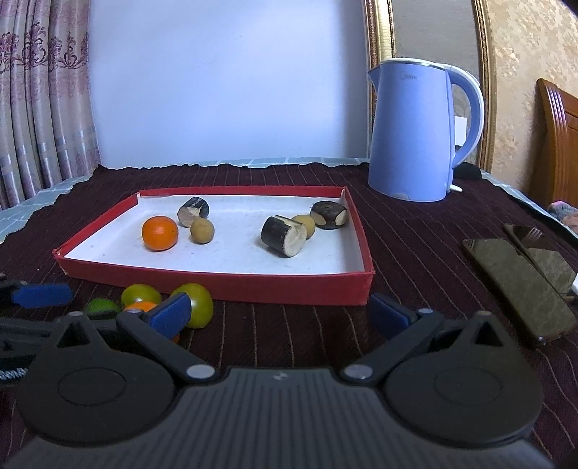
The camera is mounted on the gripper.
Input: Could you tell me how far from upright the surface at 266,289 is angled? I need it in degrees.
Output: 7
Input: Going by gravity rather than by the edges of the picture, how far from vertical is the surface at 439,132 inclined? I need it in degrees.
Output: 6
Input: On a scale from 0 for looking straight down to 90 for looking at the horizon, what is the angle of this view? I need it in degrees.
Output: 61
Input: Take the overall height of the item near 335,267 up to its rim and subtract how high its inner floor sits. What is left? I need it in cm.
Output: 3.1
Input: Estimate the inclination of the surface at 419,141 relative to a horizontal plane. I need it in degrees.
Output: 82
